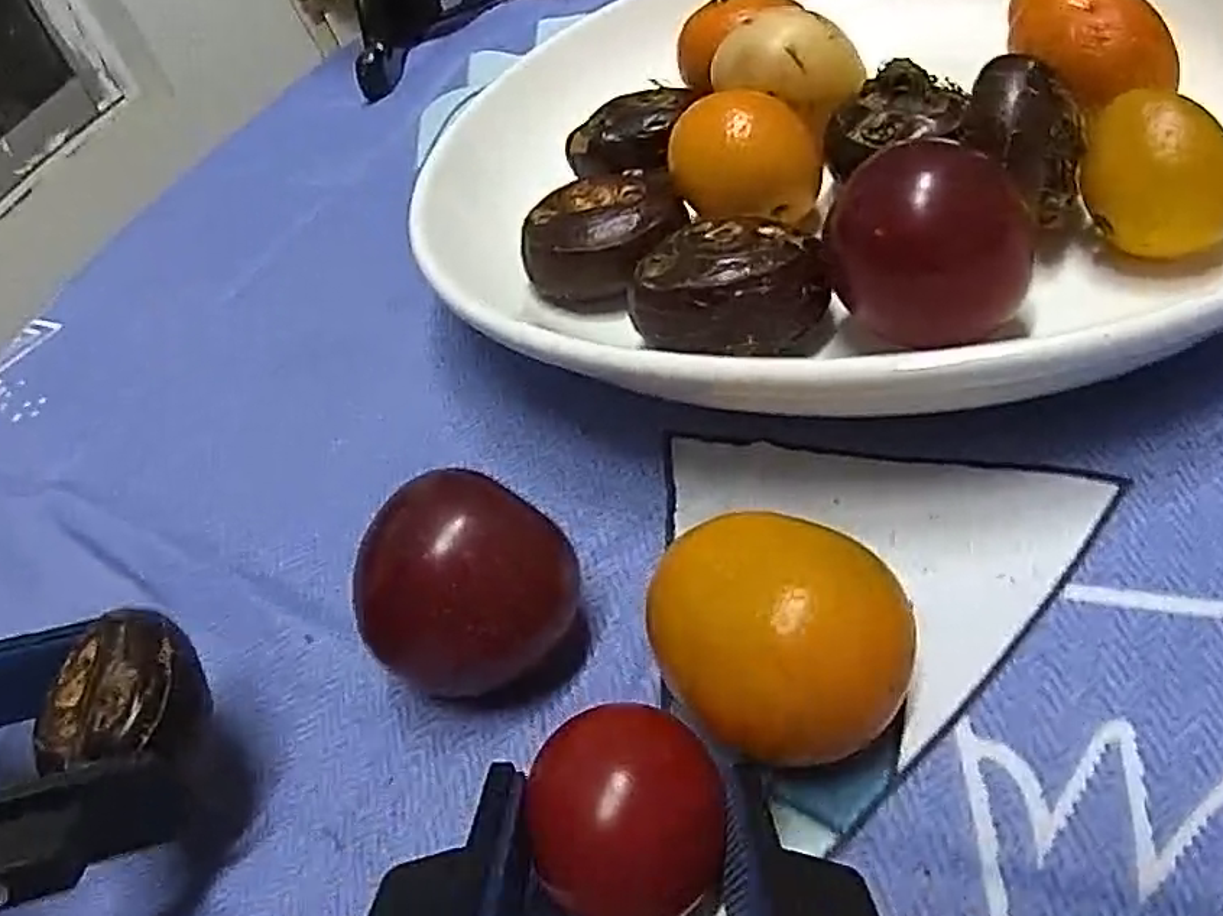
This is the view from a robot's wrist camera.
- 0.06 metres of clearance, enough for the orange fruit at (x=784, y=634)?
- Yep
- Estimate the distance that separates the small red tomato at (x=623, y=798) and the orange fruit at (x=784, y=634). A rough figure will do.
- Roughly 0.03 metres
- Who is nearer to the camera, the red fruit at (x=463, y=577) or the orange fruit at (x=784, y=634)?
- The orange fruit
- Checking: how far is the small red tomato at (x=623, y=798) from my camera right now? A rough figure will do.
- Roughly 0.11 metres
